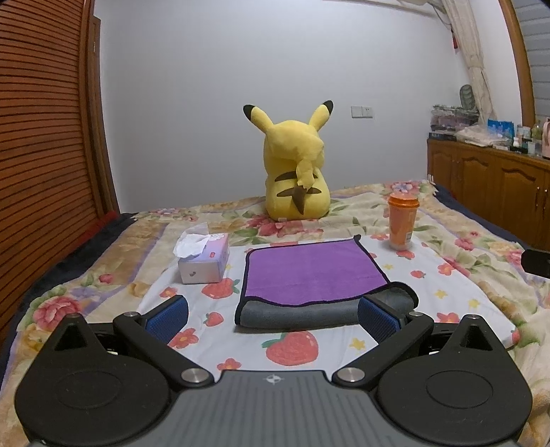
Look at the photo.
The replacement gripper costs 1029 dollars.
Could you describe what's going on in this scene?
A black gripper reaches over a table covered with patterned cloths. On the table are a purple mat with a dark rolled item in front of it, a tissue box, an orange container and a yellow plush toy. Behind it is a plain grey wall, with wooden cabinets off to the right.

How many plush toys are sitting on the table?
Just one

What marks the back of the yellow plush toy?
Brown stripes

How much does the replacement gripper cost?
1029 dollars

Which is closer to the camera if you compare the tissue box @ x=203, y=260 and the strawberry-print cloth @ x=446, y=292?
The closer one is the strawberry-print cloth.

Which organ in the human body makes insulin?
The pancreas

